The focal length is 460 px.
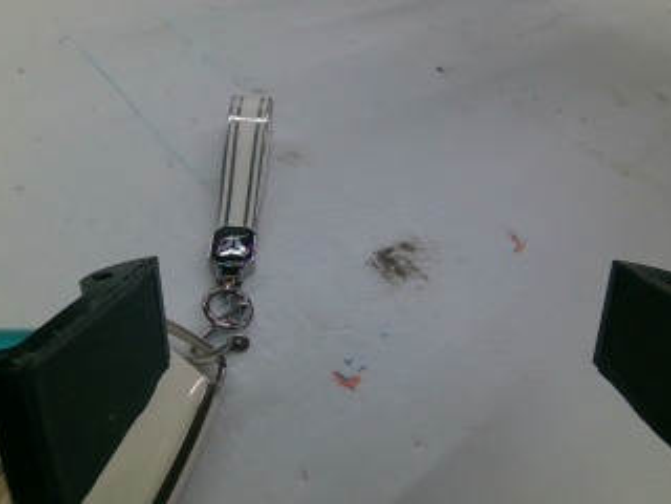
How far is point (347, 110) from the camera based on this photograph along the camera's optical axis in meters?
0.242

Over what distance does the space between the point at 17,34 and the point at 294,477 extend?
0.278 m

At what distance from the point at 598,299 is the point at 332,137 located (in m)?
0.139

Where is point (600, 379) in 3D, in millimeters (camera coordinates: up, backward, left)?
(-45, -159, -93)

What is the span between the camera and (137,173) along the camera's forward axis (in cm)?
19.6

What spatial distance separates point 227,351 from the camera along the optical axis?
149mm

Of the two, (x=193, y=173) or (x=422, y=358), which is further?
(x=193, y=173)

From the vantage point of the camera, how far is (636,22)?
14.86 inches

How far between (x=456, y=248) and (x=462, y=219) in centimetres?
1.8

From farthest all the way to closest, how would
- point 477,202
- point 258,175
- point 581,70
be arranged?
point 581,70
point 477,202
point 258,175

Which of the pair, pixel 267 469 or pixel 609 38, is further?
pixel 609 38

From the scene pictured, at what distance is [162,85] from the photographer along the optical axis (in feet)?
0.782

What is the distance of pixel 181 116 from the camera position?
0.734 ft

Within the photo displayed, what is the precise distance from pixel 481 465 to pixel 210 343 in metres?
0.092

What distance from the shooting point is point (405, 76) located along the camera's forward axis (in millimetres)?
272

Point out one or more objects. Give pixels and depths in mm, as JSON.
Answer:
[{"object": "shiny key fob", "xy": [175, 418], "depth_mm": 122}, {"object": "silver strap", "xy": [244, 158], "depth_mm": 185}]

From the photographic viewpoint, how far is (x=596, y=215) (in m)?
0.213

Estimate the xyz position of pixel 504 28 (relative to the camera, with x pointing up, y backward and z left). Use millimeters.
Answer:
(166, -335, -125)
